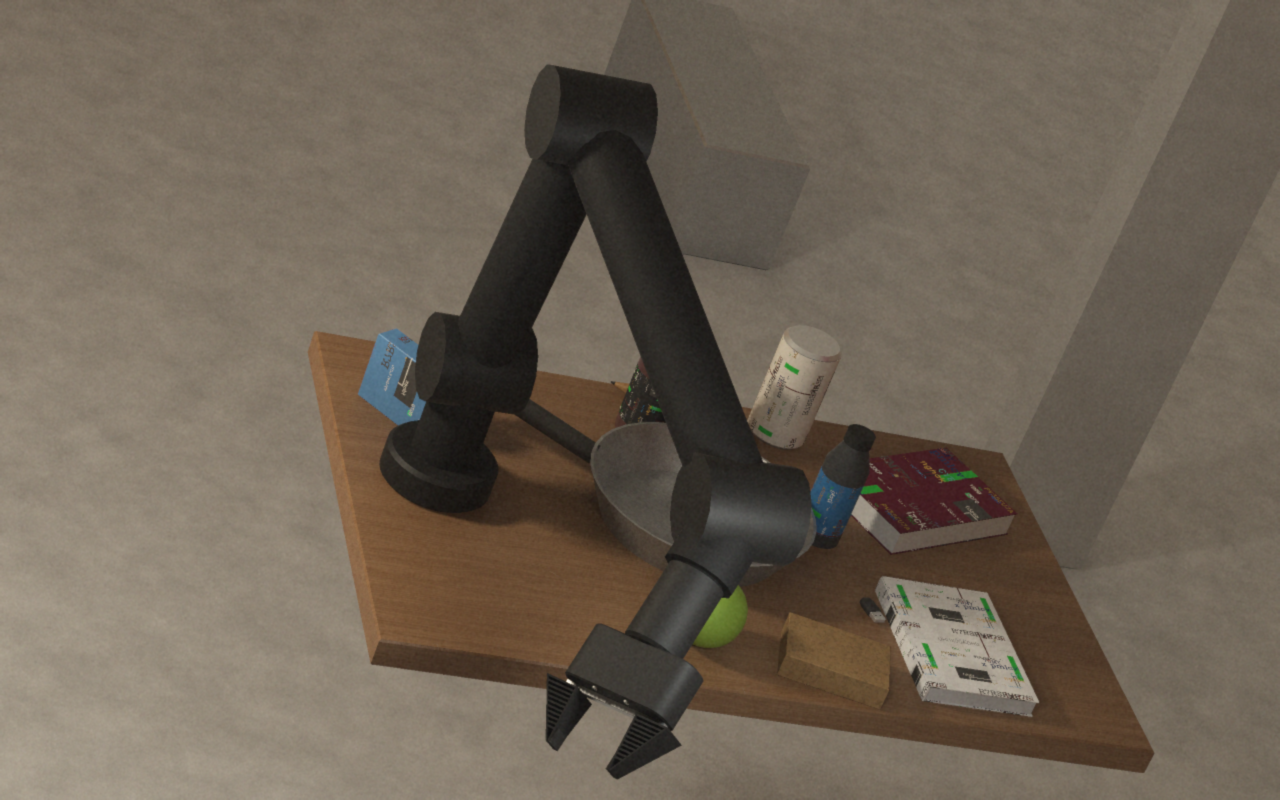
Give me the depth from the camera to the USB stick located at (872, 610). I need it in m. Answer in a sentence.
The USB stick located at (872, 610) lies at roughly 3.10 m from the camera.

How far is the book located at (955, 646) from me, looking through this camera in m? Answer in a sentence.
From where the picture was taken, the book located at (955, 646) is about 3.08 m away.

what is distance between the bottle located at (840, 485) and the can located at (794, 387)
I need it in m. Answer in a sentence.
The 3D distance between the bottle located at (840, 485) and the can located at (794, 387) comes to 0.18 m.

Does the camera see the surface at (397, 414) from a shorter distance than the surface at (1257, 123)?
yes

